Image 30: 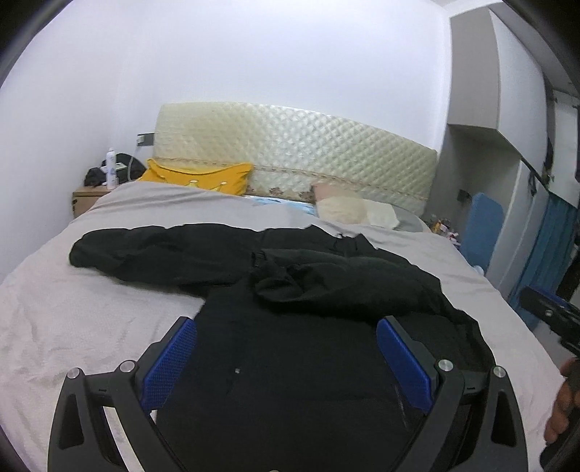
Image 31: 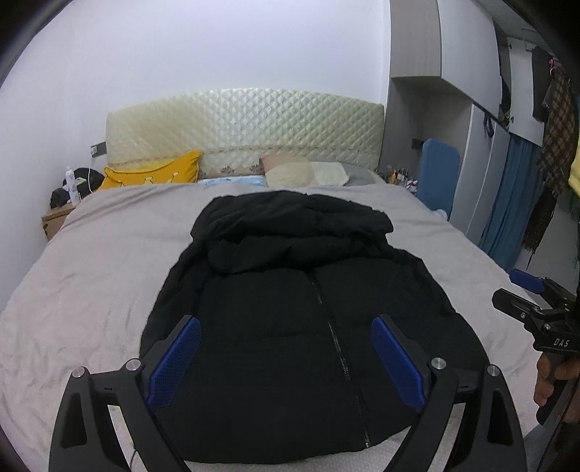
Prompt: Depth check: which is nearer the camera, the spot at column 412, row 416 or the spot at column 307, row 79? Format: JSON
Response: {"estimate": "spot at column 412, row 416"}

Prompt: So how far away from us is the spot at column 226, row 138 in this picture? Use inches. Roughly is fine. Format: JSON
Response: {"estimate_in": 43}

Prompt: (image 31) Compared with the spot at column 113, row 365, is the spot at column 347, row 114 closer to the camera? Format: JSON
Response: {"estimate": false}

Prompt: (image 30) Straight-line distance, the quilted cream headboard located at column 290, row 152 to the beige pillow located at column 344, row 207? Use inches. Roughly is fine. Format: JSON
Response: {"estimate_in": 17}

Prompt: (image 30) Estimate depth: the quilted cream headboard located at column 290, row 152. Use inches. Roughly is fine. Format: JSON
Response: {"estimate_in": 44}

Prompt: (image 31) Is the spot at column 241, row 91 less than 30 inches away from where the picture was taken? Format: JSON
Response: {"estimate": false}

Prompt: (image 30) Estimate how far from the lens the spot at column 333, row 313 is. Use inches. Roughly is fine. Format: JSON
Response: {"estimate_in": 13}

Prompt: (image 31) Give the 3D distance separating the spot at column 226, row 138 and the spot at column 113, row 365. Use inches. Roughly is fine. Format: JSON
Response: {"estimate_in": 46}

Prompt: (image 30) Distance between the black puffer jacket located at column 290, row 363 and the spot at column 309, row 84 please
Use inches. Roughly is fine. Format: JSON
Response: {"estimate_in": 52}

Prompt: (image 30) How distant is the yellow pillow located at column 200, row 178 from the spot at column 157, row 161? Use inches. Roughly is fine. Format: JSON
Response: {"estimate_in": 15}

